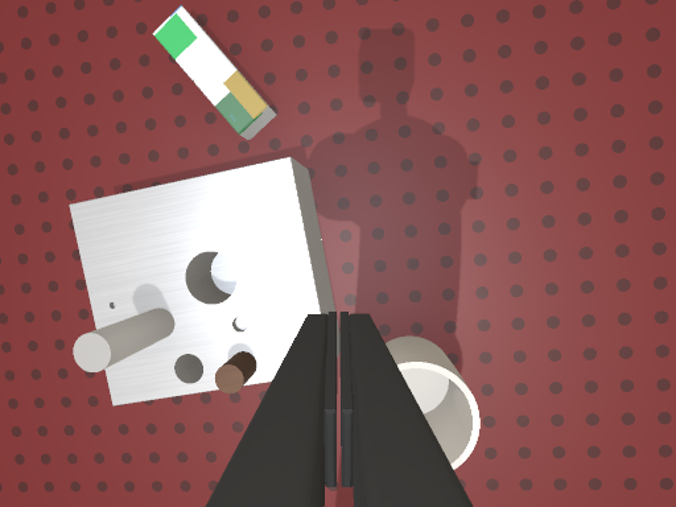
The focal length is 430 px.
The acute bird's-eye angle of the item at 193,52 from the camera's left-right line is 49°.
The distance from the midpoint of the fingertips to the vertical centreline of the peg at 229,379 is 97mm.
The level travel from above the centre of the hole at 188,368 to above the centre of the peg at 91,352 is 35mm.
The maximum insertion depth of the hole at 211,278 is 40mm.
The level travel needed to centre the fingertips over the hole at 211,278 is 97mm.
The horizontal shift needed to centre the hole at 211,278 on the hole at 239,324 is 34mm.
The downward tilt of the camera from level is 83°.
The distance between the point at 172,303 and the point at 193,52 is 172mm.
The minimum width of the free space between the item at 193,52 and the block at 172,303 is 30mm.
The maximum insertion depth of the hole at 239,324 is 6mm.
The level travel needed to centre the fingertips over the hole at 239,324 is 86mm.
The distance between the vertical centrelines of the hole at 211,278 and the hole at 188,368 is 61mm.
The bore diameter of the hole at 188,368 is 19mm.
